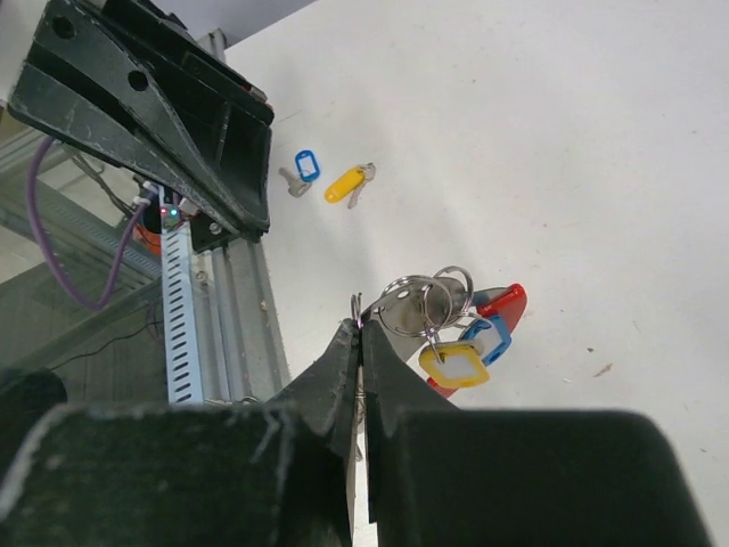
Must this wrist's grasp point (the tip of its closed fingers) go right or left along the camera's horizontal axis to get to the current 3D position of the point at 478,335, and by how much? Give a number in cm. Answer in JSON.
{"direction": "right", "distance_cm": 4.3}

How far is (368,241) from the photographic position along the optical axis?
42.5 cm

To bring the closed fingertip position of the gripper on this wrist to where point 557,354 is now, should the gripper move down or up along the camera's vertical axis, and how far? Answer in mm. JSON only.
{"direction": "down", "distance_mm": 40}

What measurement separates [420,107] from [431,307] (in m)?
0.384

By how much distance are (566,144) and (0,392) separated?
661mm

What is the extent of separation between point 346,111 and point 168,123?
359mm

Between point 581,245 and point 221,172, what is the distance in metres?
0.290

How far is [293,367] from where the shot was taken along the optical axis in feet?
1.291

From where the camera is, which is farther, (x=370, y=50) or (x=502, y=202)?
(x=370, y=50)

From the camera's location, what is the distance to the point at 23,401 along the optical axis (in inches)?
19.30

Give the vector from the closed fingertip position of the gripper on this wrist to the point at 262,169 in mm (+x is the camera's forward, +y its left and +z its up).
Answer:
(62, 48, 69)

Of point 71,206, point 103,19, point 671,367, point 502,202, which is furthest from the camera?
point 71,206

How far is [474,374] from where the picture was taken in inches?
6.58

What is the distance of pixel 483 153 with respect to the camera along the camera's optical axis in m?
0.425

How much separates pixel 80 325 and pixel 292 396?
1000mm

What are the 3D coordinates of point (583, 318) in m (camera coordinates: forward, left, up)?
(0.332, -0.164, -0.031)

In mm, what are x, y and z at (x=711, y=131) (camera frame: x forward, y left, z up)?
(361, -284, 119)

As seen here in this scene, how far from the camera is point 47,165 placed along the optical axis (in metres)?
0.775

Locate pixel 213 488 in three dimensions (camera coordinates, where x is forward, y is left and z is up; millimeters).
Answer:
(30, 11, -15)

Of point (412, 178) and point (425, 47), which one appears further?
point (425, 47)

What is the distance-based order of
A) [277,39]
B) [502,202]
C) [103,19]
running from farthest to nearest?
[277,39] > [502,202] > [103,19]

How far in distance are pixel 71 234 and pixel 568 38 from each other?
992mm

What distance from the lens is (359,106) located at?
0.510 meters

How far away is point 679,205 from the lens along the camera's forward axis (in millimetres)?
344

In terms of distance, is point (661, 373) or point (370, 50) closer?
point (661, 373)

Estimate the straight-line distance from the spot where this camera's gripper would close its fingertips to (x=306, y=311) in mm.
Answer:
269

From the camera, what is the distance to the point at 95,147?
0.194 m
